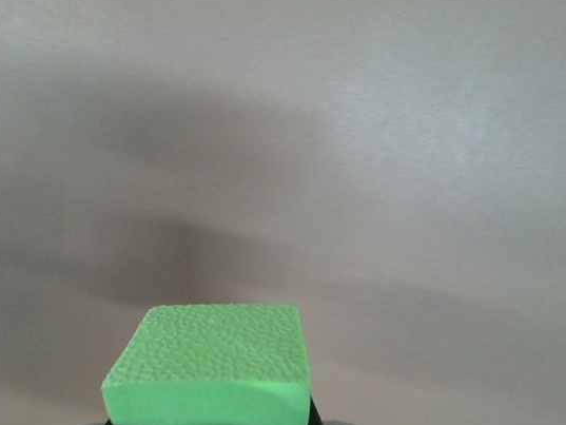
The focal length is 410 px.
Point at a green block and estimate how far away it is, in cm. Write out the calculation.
Pixel: (207, 390)
Edge pixels: (104, 401), (309, 401)
Size in the image = 309 − 104 = 205 px
Physical size ≈ 5.8 cm
Depth = focal length × physical size / size in the image = 410 × 5.8 / 205 = 11.6 cm
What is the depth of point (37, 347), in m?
0.327
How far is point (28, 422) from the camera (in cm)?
35.1
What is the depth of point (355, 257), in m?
0.282
